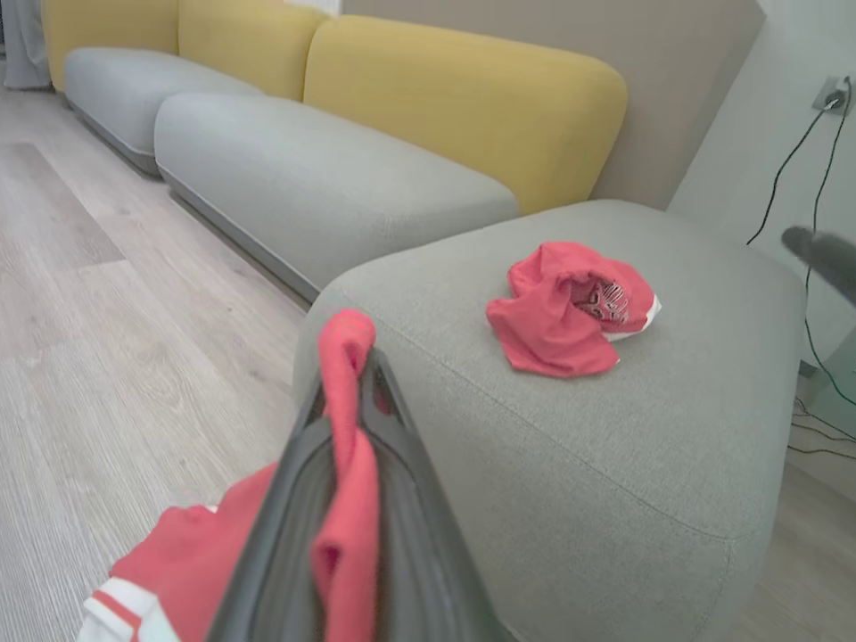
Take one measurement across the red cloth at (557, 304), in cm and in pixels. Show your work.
True size ≈ 14.7 cm
Edge pixels: (511, 267), (615, 351)
Size in pixels = √((615 − 511)² + (351 − 267)²) = 134 px
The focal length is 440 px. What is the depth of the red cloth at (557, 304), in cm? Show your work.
Depth = focal length × true size / size in pixels = 440 × 14.7 / 134 = 48.3 cm
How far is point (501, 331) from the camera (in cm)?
48.1
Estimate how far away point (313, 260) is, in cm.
98.9
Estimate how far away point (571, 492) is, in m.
0.39
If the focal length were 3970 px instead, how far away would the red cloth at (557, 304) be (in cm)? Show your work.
Depth = focal length × true size / size in pixels = 3970 × 14.7 / 134 = 435.5 cm
